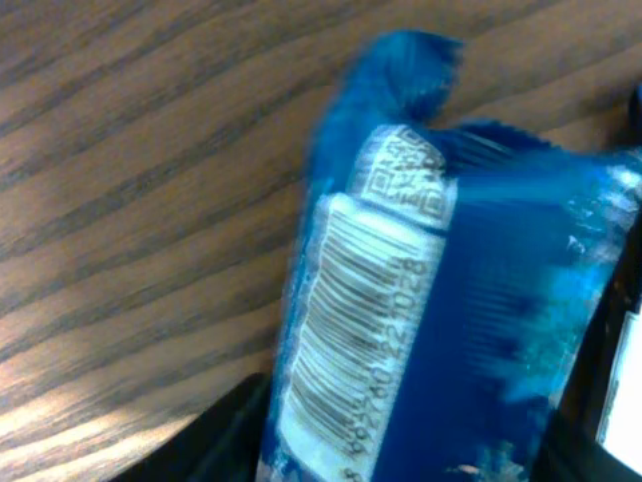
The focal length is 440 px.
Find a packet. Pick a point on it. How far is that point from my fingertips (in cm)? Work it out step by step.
Where the fingertips would meet: pixel (376, 395), depth ≈ 9.5 cm
Packet: pixel (467, 221), depth ≈ 5.3 cm
Ahead = object depth - fingertip depth = 5.3 - 9.5 = -4.2 cm
Right of the fingertips ≈ 1.1 cm
Down from the fingertips ≈ -3.6 cm
Straight-line distance = √(ahead² + right² + down²) = √((-4.2)² + 1.1² + (-3.6)²) = 5.6 cm
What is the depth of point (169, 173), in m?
0.085
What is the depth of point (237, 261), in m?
0.090
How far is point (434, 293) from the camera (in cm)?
5.4
